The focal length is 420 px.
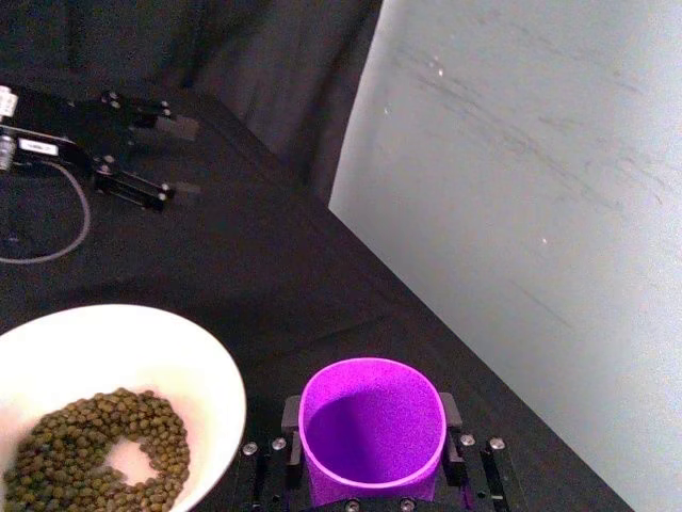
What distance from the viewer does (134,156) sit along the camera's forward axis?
536 millimetres

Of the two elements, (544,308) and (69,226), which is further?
(544,308)

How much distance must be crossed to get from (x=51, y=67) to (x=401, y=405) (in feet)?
2.547

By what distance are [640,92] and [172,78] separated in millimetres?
743

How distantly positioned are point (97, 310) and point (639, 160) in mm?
638

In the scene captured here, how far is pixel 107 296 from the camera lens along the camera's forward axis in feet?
1.168

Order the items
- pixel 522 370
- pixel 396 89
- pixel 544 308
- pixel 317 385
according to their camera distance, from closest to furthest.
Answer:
pixel 317 385
pixel 544 308
pixel 522 370
pixel 396 89

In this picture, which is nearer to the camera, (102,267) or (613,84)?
(102,267)

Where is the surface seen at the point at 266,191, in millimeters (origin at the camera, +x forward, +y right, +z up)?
(570, -99, 88)

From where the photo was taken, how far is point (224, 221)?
0.489m

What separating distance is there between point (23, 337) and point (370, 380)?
18.6 cm

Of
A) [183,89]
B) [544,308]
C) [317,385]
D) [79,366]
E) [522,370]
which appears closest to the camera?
[317,385]

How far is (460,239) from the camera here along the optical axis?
0.769 metres

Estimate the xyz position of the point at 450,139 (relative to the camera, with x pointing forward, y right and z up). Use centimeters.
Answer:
(75.1, 19.7, 21.1)

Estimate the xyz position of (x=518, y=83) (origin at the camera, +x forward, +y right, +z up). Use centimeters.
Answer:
(64.8, 27.7, 26.9)

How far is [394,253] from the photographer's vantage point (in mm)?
896

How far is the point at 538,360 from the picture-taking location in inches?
27.35

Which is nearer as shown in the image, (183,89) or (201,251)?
(201,251)

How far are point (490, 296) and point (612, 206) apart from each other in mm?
241

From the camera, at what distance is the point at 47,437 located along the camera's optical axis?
23.0 centimetres

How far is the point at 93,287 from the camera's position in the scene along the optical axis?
0.357 meters

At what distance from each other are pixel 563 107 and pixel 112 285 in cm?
62.7

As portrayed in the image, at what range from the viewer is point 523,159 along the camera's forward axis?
2.164 ft
